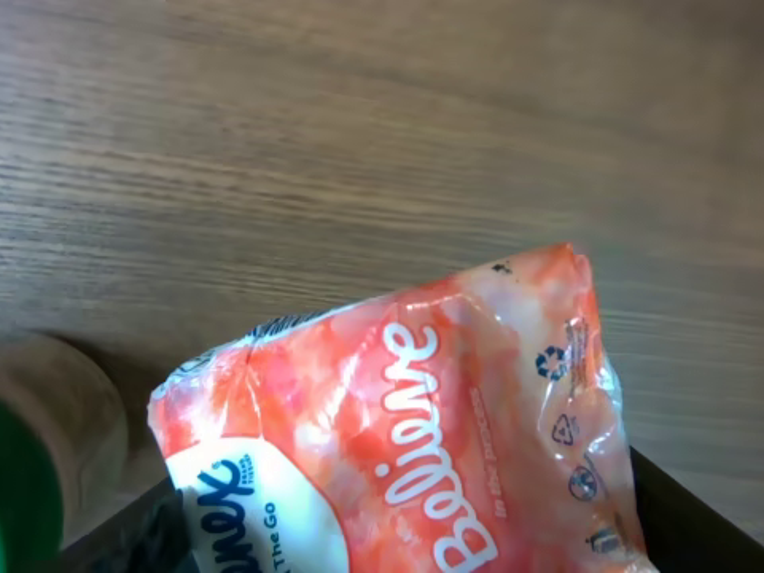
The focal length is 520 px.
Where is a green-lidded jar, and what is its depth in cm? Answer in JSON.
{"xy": [46, 414], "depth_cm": 11.1}
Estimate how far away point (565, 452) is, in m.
0.071
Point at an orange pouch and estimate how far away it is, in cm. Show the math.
Position in the image: (436, 414)
Edge pixels: (185, 513), (621, 404)
Size in the image = √((621 - 185)² + (513 - 404)²) = 449 px
Real size ≈ 6.3 cm
Distance from the camera = focal length × real size / size in the image = 520 × 6.3 / 449 = 7.3 cm
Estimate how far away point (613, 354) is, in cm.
21.7
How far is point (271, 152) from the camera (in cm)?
17.7
